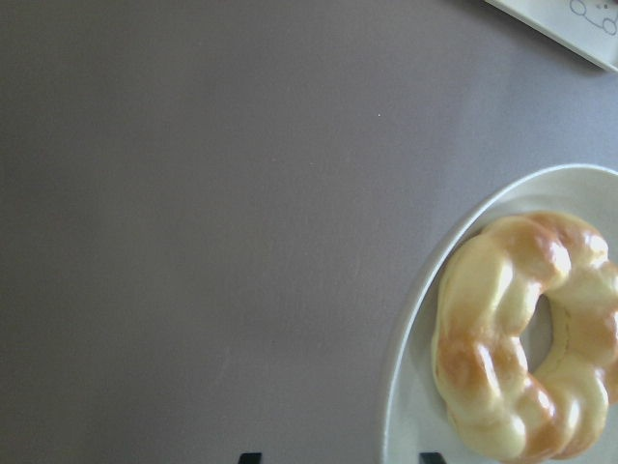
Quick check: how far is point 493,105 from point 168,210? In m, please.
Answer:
0.254 metres
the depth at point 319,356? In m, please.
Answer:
0.307 metres
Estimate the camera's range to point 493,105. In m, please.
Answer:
0.346 metres
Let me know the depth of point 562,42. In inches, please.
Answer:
14.4 inches
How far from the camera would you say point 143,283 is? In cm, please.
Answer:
26.2 centimetres
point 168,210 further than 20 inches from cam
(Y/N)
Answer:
N
